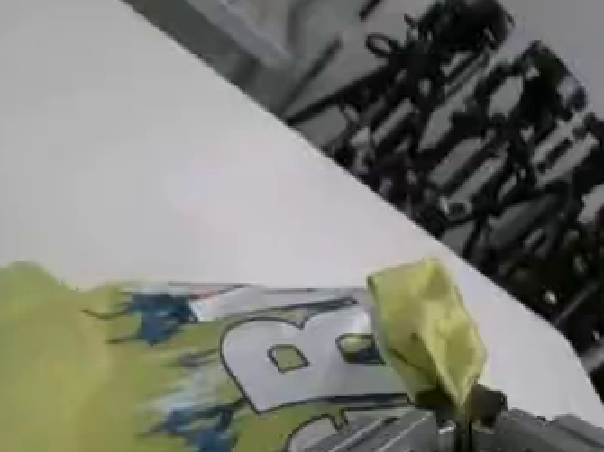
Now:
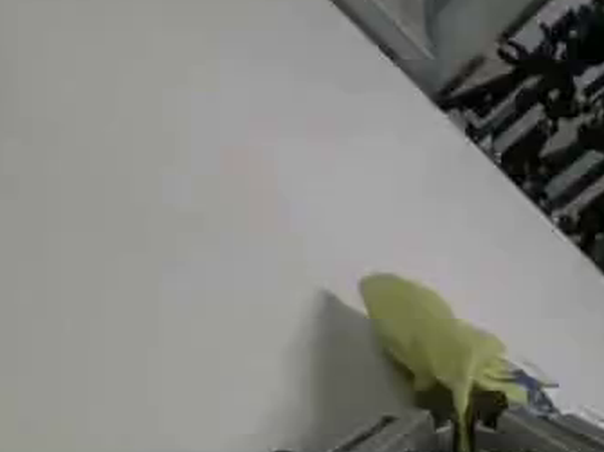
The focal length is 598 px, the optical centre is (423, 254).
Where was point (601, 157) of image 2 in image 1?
[479, 143]
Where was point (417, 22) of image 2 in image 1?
[277, 21]
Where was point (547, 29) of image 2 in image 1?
[412, 21]
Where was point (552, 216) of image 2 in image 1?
[444, 205]
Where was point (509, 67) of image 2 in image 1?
[382, 61]
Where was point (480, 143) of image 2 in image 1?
[356, 137]
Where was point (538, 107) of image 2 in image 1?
[407, 98]
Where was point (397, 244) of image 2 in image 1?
[153, 233]
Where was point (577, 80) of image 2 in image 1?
[446, 68]
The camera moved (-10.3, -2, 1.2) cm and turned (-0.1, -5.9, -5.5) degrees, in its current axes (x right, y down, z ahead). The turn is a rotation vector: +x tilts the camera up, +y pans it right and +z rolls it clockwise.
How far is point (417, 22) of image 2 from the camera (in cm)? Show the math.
In image 1: (277, 21)
Lens distortion: small
Corrected for the turn = (277, 21) rotated by (0.1, 5.9, 5.5) degrees = (363, 14)
Parallax in x = 363 - 417 = -54 px
Pixels from centre = 363 - 423 = -60 px
Depth = (focal length × move right - pixels from centre × move ahead) / parallax = (598 × (-10.3) - (-60) × 1.2) / (-54) = (-6159.4 - (-72)) / (-54) = -6087.4 / (-54) = 112.7 cm
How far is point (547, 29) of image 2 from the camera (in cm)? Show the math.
In image 1: (412, 21)
Lens distortion: small
Corrected for the turn = (412, 21) rotated by (0.1, 5.9, 5.5) degrees = (496, 22)
Parallax in x = 496 - 547 = -51 px
Pixels from centre = 496 - 423 = 73 px
Depth = (focal length × move right - pixels from centre × move ahead) / parallax = (598 × (-10.3) - 73 × 1.2) / (-51) = (-6159.4 - 87.6) / (-51) = -6247 / (-51) = 122.5 cm
